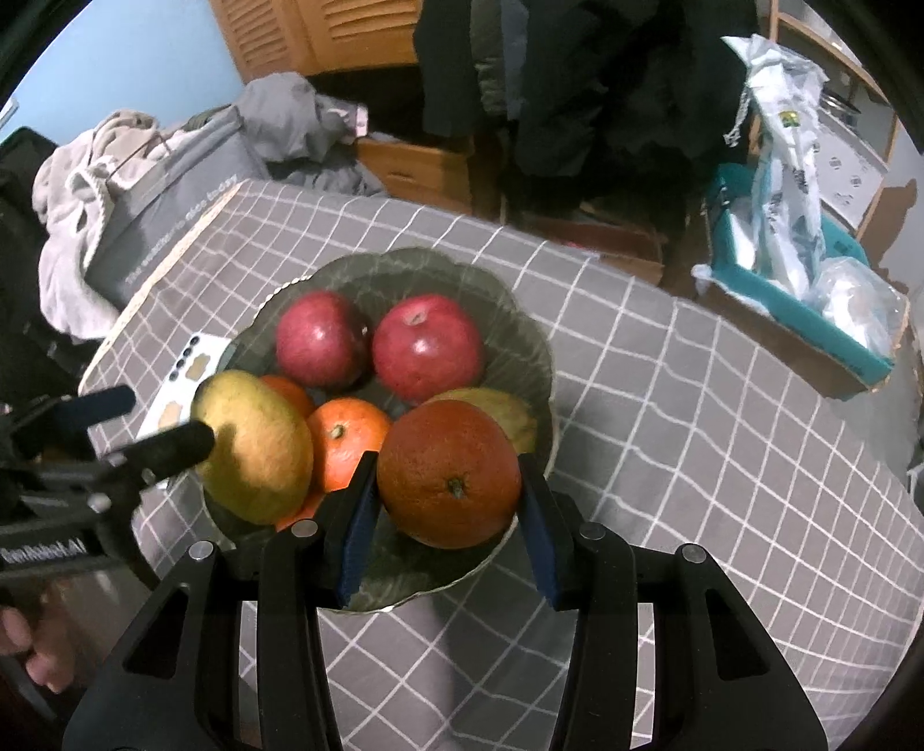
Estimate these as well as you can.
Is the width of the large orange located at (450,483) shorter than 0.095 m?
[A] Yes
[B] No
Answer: A
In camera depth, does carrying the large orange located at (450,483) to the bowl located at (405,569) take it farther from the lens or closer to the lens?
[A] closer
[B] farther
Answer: B
